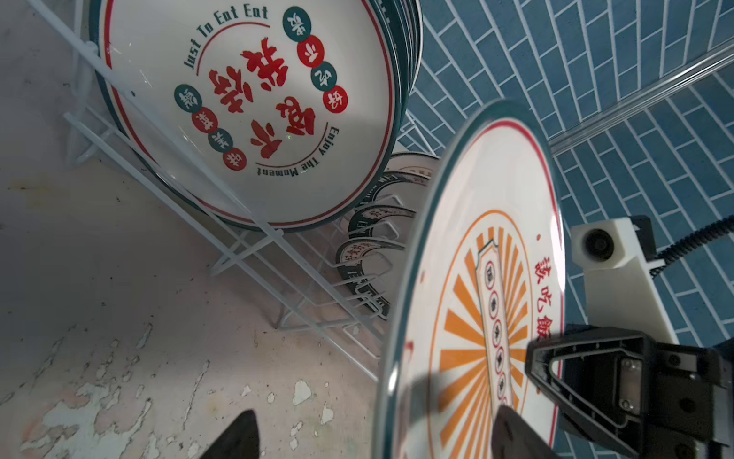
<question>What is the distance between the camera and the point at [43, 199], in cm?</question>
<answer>20.5 centimeters</answer>
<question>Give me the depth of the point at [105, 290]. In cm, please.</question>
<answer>21.0 centimeters</answer>
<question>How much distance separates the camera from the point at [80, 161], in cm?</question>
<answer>22.8 centimeters</answer>
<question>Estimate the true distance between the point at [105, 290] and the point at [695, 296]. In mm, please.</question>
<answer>944 millimeters</answer>
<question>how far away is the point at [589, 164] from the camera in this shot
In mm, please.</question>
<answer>816 millimeters</answer>
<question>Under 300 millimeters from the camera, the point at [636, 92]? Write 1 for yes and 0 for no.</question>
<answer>0</answer>
